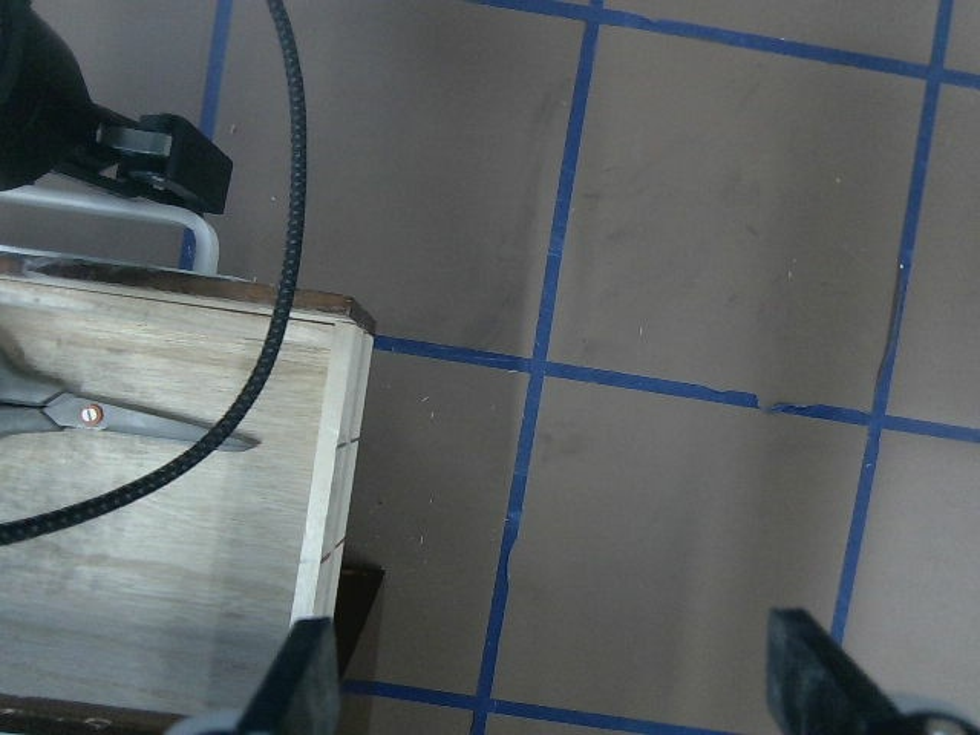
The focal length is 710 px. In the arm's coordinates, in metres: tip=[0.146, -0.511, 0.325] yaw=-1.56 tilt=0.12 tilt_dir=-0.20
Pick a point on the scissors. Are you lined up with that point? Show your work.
Scissors: at (35, 405)
Spot straight below the gripper: (504, 460)
Error right in the picture ≈ -0.243 m
Error up in the picture ≈ 0.047 m
Picture right, in the arm's axes = (cos(yaw), sin(yaw)) = (cos(-1.56), sin(-1.56)) = (0.011, -1.000)
Picture up, in the arm's axes = (-sin(yaw), cos(yaw)) = (1.000, 0.011)
Move = error right × picture right + error up × picture up = -0.243 × (0.011, -1.000) + 0.047 × (1.000, 0.011) = (0.044, 0.244) m
Goal = tip + move = (0.146, -0.511) + (0.044, 0.244) = (0.190, -0.267) m
Length of the move = √(0.044² + 0.244²) = 0.248 m
Lined up (within 0.02 m)? 0.248 ≥ 0.02, so no
